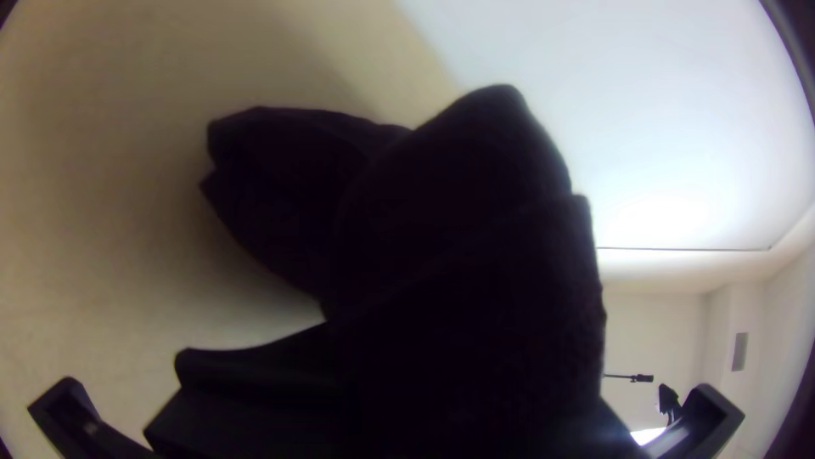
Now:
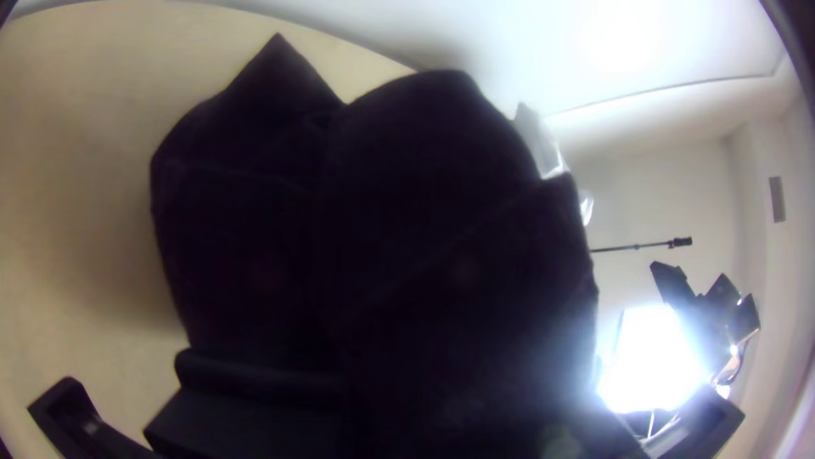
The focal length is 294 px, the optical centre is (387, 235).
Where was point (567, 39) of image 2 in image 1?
[623, 197]
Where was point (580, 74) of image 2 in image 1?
[615, 223]
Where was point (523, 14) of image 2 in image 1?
[606, 170]
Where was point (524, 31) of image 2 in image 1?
[598, 181]
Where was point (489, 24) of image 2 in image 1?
[578, 168]
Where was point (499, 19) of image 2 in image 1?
[587, 168]
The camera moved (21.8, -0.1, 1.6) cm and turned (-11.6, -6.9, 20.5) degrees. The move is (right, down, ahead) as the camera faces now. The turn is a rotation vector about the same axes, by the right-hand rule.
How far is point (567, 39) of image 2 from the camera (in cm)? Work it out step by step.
In image 1: (623, 197)
Lens distortion: too large to triangulate
Depth: about 47.9 cm
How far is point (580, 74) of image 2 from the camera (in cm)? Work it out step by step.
In image 1: (615, 223)
Lens distortion: too large to triangulate
Depth: about 62.4 cm
